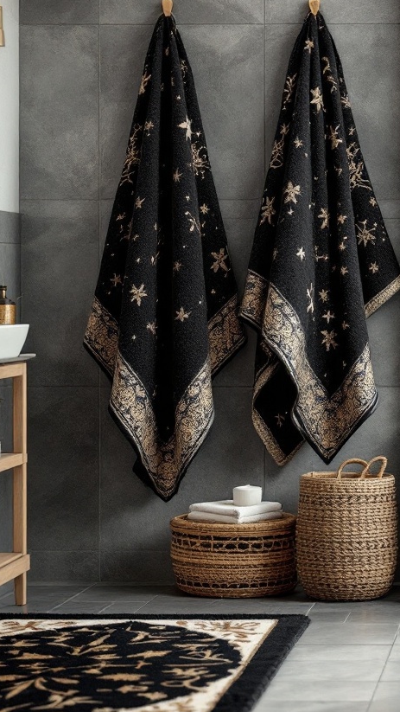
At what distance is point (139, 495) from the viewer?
4672 millimetres

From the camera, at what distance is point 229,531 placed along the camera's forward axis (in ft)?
14.1

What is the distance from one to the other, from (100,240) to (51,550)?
1.17m

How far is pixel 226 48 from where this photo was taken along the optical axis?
15.1 feet

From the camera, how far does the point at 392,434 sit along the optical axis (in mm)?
4561

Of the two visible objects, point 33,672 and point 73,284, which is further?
point 73,284

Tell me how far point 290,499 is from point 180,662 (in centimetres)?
141

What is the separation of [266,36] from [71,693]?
102 inches

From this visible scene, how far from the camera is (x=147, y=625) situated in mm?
3793

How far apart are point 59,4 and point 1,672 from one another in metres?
2.57

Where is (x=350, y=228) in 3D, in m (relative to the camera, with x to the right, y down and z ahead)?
(0.53, -0.44, 4.42)

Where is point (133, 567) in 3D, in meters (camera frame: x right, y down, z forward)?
(-0.25, 0.78, 4.68)

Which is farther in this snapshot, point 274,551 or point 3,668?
point 274,551

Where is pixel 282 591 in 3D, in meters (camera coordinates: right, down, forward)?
(0.29, 0.82, 4.41)

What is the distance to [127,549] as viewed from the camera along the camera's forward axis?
184 inches

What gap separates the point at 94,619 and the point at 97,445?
0.92 metres

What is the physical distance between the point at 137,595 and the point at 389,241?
1529mm

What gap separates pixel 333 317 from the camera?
14.6 ft

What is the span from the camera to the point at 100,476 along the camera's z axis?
4681 mm

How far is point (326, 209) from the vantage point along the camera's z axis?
14.6ft
